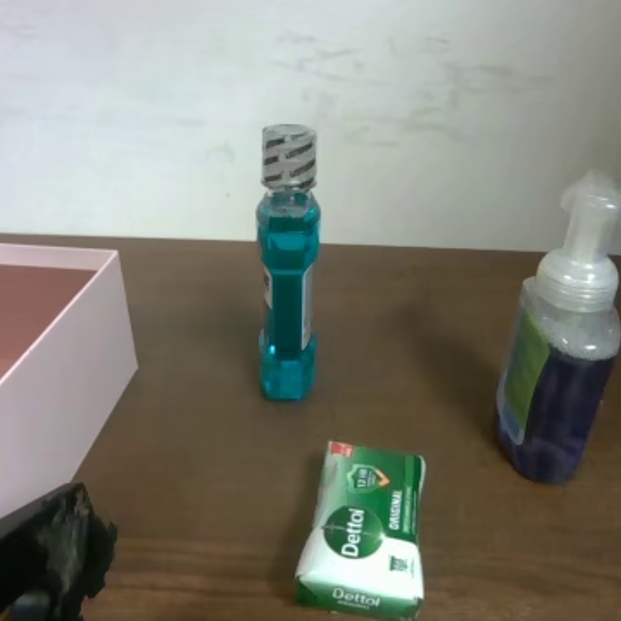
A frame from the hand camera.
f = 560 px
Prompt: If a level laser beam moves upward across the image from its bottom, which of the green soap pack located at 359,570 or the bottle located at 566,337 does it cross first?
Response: the green soap pack

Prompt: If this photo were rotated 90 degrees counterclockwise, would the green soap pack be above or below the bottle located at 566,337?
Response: below

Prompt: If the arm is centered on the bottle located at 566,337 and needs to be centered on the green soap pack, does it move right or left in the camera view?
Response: left

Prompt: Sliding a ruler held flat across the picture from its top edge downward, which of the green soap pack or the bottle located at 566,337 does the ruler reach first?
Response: the bottle

